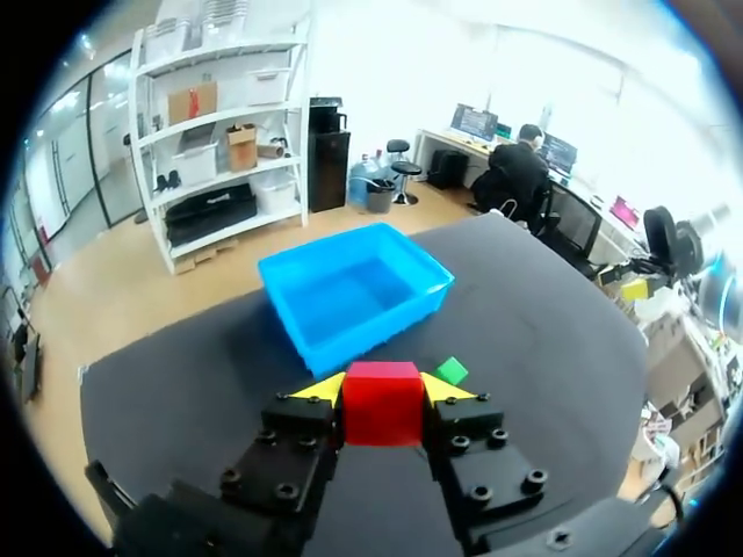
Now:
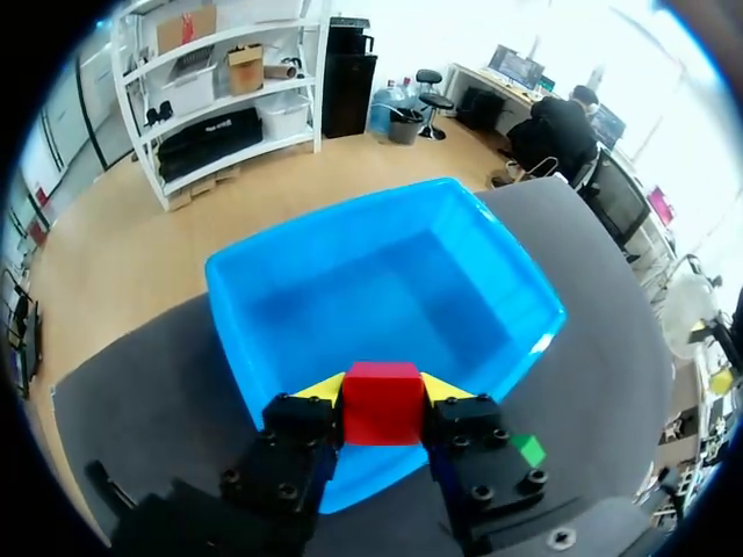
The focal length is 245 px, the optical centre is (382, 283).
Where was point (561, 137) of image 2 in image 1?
[516, 179]
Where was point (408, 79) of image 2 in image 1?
[379, 151]
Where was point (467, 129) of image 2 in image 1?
[437, 190]
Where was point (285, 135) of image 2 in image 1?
[276, 209]
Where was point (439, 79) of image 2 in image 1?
[407, 147]
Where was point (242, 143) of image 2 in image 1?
[239, 216]
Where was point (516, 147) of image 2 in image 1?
[479, 199]
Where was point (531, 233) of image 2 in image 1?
[456, 254]
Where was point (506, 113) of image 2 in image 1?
[472, 168]
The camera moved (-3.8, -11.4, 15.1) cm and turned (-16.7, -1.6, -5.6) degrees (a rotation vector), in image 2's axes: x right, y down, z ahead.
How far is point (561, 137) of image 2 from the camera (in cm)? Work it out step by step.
Match in image 1: (516, 179)
Lens distortion: too large to triangulate
Estimated depth ~ 103.1 cm
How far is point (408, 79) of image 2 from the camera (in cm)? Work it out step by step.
Match in image 1: (379, 151)
Lens distortion: too large to triangulate
Estimated depth ~ 150.6 cm
